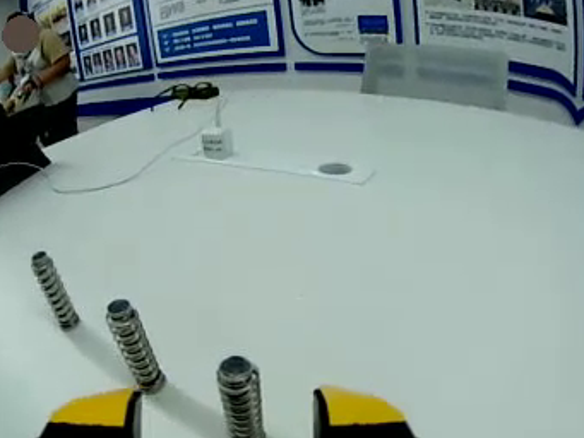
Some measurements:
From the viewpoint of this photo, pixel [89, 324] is 209 mm away.
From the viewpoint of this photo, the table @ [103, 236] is 315 mm away.
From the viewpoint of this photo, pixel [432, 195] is 365 mm away.
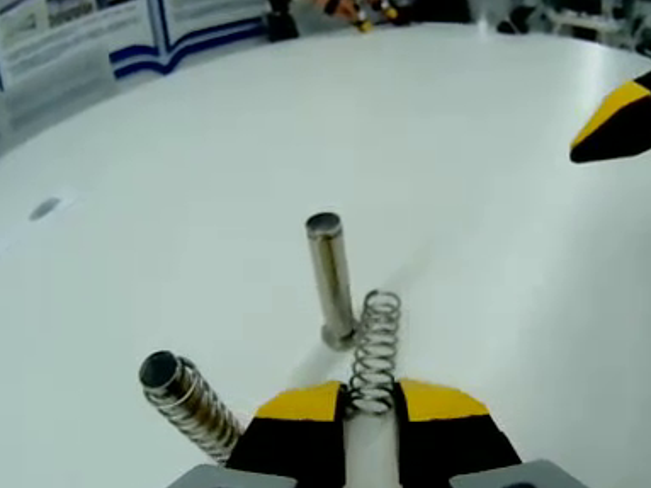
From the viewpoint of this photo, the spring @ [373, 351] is 137 mm away.
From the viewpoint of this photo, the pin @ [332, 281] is 122 mm away.
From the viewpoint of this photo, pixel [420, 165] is 256 mm away.
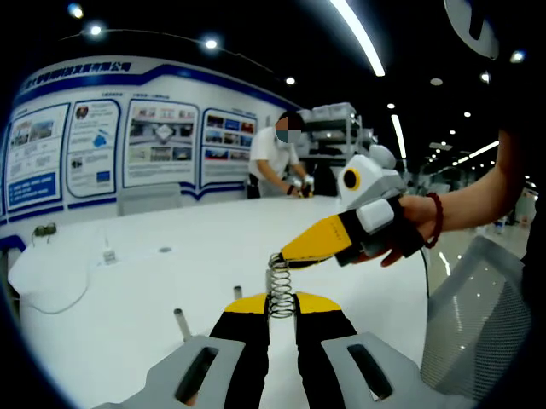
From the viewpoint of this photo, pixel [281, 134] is 1415 mm away.
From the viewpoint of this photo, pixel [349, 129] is 2008 mm away.
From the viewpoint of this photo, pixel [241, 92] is 2394 mm away.
